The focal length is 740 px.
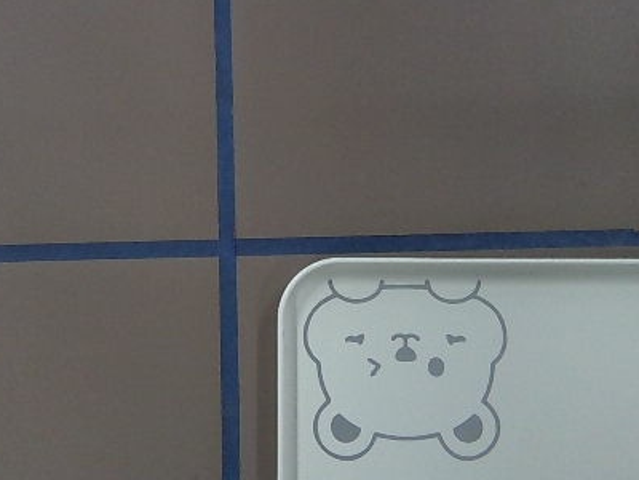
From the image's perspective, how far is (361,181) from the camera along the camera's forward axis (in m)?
0.43

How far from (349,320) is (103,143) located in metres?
0.17

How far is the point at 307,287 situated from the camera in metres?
0.42

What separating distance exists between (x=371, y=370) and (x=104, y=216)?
6.87 inches

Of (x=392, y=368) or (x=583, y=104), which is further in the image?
(x=583, y=104)

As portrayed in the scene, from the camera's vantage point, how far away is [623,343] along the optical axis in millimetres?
432

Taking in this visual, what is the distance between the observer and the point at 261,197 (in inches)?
16.80

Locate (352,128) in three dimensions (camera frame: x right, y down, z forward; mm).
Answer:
(19, -65, 435)

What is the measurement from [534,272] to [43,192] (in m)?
0.28

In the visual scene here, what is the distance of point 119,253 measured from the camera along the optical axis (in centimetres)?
41.8

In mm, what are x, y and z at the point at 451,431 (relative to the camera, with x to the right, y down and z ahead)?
(72, 105, 419)

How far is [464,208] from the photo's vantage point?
0.43 meters

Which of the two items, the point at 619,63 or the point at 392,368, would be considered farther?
the point at 619,63

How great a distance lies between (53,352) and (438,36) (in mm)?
289

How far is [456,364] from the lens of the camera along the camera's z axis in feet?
1.39

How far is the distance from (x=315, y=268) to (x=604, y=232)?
0.17m

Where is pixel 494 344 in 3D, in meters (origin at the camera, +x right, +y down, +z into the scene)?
(0.097, 0.058, 0.426)

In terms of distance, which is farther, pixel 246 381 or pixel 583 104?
pixel 583 104

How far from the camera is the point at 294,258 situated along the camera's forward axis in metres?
0.42

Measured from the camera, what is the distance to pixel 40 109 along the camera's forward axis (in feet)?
1.39
